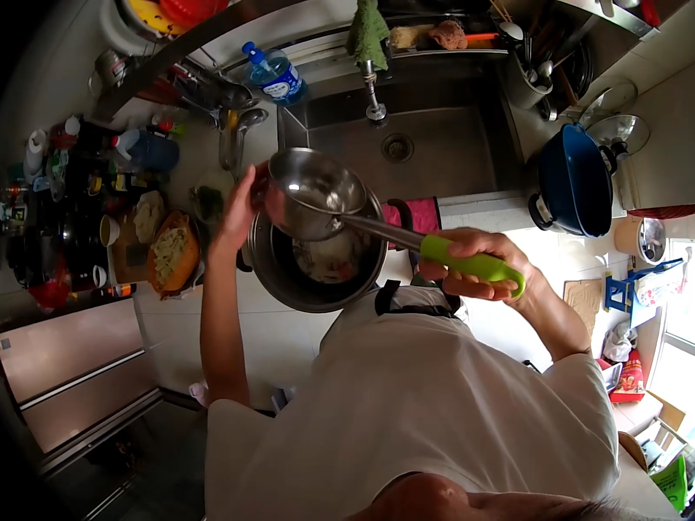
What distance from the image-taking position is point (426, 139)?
100.0cm

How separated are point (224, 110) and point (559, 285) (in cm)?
186.3

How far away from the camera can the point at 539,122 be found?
544mm

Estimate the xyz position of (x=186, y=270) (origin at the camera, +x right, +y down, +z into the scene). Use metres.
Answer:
(-0.471, 0.031, 0.674)

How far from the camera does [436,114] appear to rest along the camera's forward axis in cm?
85.4

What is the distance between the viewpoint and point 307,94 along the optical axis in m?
0.65

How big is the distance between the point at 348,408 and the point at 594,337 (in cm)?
192.2

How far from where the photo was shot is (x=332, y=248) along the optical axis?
0.60m

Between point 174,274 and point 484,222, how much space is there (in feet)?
2.86

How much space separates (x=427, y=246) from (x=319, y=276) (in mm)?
448

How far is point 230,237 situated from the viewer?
1.162 ft

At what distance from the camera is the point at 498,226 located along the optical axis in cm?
61.2

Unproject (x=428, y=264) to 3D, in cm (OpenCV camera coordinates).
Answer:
(8.6, 0.5, 27.5)

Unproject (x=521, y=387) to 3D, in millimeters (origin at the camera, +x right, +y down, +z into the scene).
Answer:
(187, 145, 225)

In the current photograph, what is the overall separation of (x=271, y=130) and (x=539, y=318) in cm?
79.6

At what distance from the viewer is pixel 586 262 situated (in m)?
1.39

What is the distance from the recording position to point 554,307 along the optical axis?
258 mm

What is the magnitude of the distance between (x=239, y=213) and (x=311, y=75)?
22.00 inches
